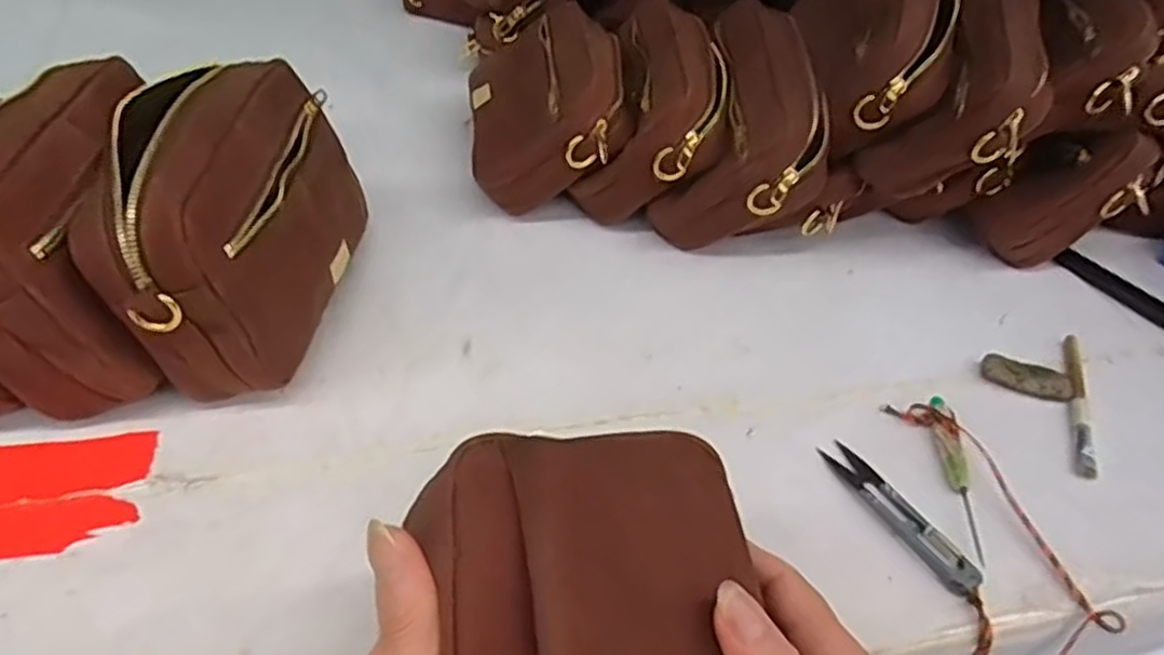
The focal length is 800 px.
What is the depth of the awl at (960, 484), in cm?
43.9
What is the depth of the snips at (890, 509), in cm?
41.9
